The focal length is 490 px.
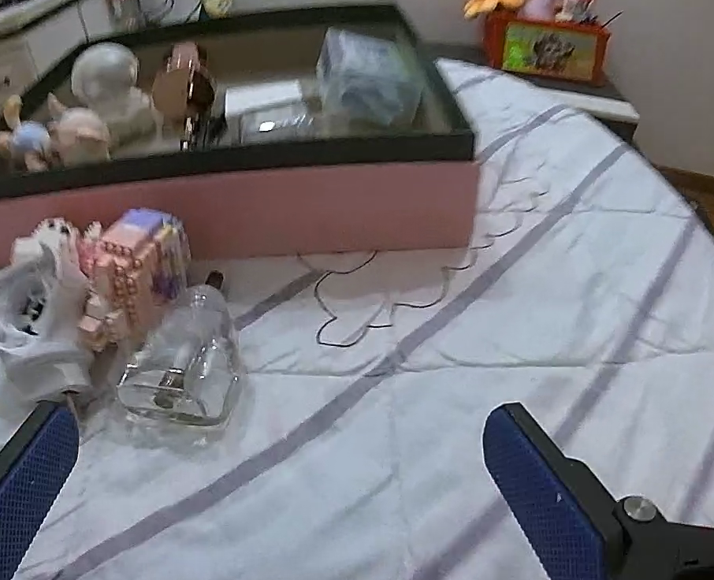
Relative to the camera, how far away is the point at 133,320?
0.17 m

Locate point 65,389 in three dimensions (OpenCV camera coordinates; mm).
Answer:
(-106, 38, 153)

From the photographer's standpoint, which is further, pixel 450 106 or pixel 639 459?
pixel 450 106

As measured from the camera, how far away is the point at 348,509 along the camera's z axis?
143 mm

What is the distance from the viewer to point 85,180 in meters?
0.19

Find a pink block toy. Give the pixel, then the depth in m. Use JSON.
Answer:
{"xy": [134, 274], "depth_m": 0.164}

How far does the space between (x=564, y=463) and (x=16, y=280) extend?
196 mm

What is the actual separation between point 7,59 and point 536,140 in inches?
48.15

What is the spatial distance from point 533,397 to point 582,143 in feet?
0.66

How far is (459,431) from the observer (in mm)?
162

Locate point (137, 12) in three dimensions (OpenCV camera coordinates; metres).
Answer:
(-0.644, -0.858, 1.203)

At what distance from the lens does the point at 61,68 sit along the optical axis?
0.31 meters

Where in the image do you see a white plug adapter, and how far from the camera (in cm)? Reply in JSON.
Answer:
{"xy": [35, 321], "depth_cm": 16.5}

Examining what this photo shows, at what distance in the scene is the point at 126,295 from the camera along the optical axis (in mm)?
165

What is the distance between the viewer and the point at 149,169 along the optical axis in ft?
0.62

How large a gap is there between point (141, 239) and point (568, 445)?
0.564 feet

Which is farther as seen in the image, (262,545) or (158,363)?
(158,363)

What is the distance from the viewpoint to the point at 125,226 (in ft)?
0.56

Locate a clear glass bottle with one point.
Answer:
(185,369)

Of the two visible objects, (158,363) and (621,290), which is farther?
(621,290)
